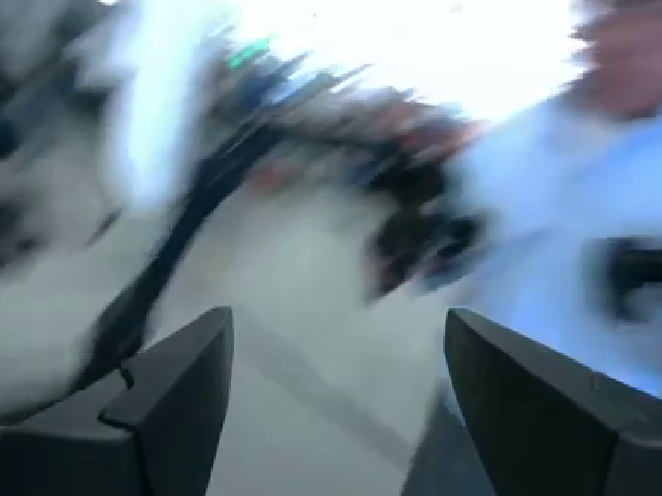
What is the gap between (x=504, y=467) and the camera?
3.34 inches

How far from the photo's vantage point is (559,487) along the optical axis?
71mm

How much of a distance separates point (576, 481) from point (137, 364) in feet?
0.21

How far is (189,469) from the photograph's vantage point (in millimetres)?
76

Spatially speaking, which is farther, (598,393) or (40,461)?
(598,393)

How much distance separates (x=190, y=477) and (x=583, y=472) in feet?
0.18

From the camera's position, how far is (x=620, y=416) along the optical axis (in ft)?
0.21

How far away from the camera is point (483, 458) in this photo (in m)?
0.09

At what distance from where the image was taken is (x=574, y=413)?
67 mm

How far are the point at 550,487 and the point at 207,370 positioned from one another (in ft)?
0.18

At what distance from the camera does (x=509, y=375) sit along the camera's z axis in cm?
8.2

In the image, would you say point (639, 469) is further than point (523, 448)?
No

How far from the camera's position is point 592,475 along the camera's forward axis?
64 millimetres

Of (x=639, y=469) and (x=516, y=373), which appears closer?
(x=639, y=469)

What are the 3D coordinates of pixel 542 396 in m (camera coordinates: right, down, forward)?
(0.030, 0.021, 0.073)

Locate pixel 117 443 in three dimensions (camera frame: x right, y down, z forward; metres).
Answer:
(-0.024, 0.022, 0.053)

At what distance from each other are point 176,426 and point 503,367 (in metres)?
0.05
